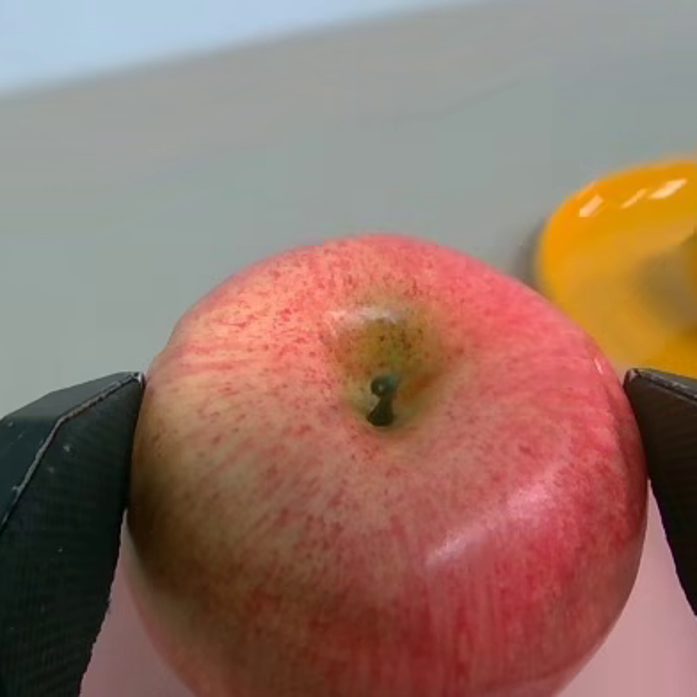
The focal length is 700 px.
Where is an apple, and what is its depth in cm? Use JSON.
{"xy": [388, 516], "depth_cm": 7.5}
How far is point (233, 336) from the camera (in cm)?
9.5
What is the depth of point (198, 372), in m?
0.09
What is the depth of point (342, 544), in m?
0.07
